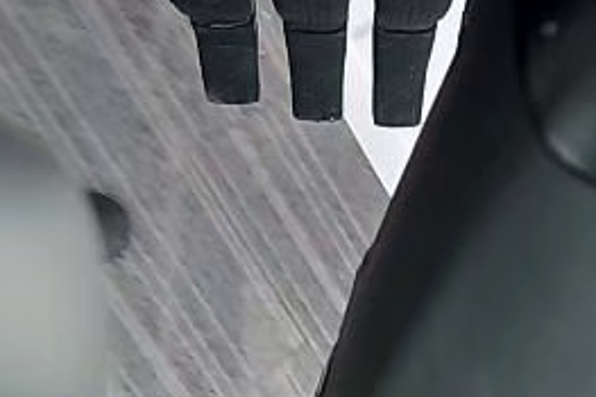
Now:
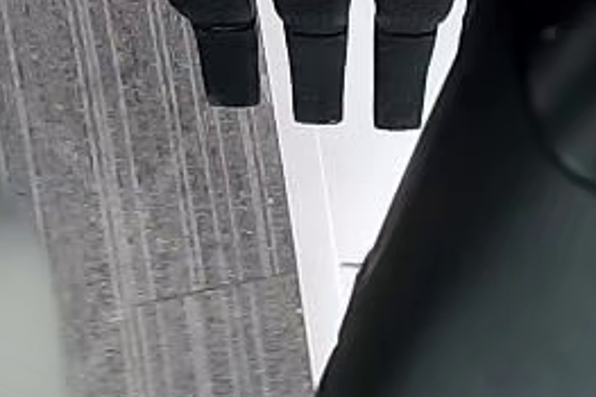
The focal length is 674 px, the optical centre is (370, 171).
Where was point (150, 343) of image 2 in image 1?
[215, 170]
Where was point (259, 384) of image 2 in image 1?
[326, 177]
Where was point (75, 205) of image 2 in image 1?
[96, 70]
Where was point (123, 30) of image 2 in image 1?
out of view
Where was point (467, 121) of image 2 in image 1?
on the gripper
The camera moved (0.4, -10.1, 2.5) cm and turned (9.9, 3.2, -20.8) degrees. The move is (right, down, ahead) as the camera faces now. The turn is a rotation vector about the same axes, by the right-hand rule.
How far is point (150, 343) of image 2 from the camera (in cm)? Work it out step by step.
Match in image 1: (215, 170)
Lens distortion: small
Corrected for the turn = (215, 170) rotated by (-9.9, -3.2, 20.8) degrees = (164, 222)
Shift in y = 222 − 343 = -121 px
Pixels from centre = 222 − 171 = 51 px
Depth = (focal length × move down − pixels from centre × move ahead) / shift = (674 × (-10.1) − 51 × 2.5) / (-121) = (-6807.4 − 127.5) / (-121) = -6934.9 / (-121) = 57.3 cm
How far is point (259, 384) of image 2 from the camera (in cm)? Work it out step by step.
Match in image 1: (326, 177)
Lens distortion: small
Corrected for the turn = (326, 177) rotated by (-9.9, -3.2, 20.8) degrees = (267, 269)
Shift in y = 269 − 384 = -115 px
Pixels from centre = 269 − 171 = 98 px
Depth = (focal length × move down − pixels from centre × move ahead) / shift = (674 × (-10.1) − 98 × 2.5) / (-115) = (-6807.4 − 245) / (-115) = -7052.4 / (-115) = 61.3 cm
